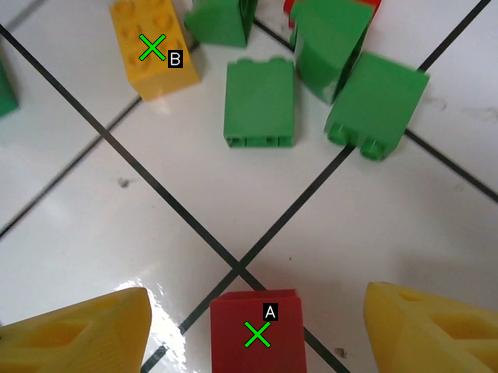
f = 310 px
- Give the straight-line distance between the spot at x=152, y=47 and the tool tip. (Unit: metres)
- approximately 0.128 meters
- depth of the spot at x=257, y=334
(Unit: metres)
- approximately 0.102 meters
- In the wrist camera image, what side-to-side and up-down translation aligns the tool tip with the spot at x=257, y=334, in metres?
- right: 0.001 meters / down: 0.016 meters
